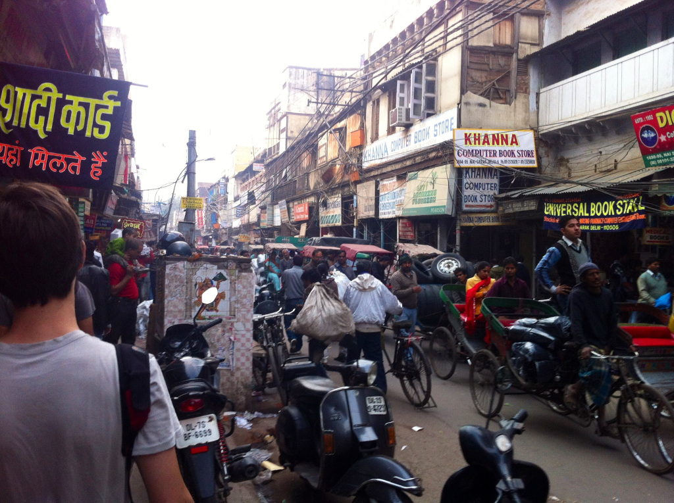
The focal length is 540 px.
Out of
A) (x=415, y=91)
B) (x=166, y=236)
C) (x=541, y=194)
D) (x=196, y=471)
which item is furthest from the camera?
(x=415, y=91)

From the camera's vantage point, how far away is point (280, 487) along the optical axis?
4484 mm

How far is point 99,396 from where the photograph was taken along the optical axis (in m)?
1.35

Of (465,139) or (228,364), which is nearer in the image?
(228,364)

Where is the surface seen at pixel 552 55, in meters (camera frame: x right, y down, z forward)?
(6.75, -6.14, 16.81)

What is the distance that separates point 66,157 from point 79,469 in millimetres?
5081

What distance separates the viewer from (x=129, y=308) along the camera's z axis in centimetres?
671

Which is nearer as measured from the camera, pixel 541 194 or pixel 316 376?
pixel 316 376

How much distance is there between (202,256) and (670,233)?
9.99m

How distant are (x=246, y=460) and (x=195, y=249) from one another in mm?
12990

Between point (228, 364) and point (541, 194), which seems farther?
point (541, 194)

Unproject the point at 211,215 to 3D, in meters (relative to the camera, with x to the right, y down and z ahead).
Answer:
(-16.44, -4.66, 70.38)

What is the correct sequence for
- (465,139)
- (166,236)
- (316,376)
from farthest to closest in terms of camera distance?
(465,139) > (166,236) > (316,376)

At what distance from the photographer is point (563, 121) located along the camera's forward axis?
15.6 meters

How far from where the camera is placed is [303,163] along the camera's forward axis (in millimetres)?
37594

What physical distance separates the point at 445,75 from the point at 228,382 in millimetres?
15027

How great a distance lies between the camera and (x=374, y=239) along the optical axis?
25.2 meters

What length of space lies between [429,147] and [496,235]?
3866mm

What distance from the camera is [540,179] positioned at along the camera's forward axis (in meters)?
15.6

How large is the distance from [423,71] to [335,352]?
40.9 feet

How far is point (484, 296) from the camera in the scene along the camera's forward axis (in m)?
8.14

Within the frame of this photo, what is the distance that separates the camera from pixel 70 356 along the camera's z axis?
4.41 ft

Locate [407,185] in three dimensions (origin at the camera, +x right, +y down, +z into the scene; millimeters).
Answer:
(2641, -2480, 20219)
